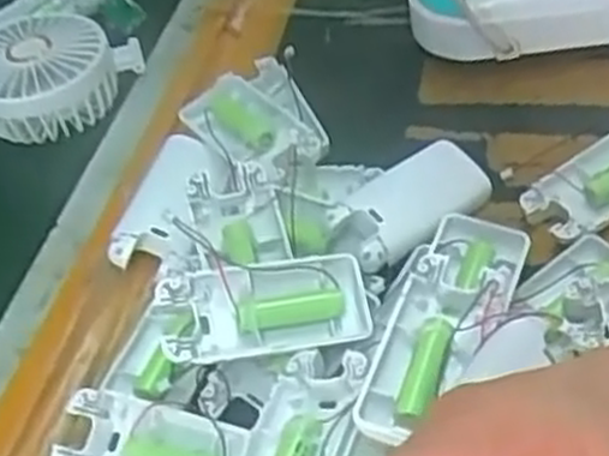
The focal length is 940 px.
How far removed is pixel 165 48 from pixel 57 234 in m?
0.166

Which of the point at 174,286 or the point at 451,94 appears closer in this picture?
the point at 174,286

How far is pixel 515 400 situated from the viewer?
226 mm

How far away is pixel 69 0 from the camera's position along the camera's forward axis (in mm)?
695

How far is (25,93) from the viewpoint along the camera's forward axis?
1.929 ft

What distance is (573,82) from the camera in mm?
559

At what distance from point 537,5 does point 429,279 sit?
0.215 meters

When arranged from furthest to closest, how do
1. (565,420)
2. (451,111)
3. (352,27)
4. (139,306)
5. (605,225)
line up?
(352,27) → (451,111) → (139,306) → (605,225) → (565,420)

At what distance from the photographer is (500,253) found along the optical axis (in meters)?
0.450

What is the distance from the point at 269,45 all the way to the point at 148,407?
332 millimetres

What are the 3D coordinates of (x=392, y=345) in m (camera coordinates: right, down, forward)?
(0.038, 0.051, 0.408)

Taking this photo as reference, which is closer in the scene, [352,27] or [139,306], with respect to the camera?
[139,306]

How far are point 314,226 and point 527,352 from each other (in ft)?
0.459

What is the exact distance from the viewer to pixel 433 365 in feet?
1.294

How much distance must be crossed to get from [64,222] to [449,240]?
0.218 m

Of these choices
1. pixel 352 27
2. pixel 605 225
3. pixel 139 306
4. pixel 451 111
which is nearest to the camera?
pixel 605 225

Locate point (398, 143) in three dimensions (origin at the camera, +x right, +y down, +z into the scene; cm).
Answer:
(5.7, -5.1, 56.8)

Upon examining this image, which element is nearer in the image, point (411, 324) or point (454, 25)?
point (411, 324)

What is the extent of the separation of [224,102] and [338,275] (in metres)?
0.173

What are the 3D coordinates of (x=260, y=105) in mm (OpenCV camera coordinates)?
(-25, -73, 575)

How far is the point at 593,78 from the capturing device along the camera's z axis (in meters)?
0.557

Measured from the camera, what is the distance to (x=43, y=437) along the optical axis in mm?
467

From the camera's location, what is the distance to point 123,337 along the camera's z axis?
50.4 centimetres
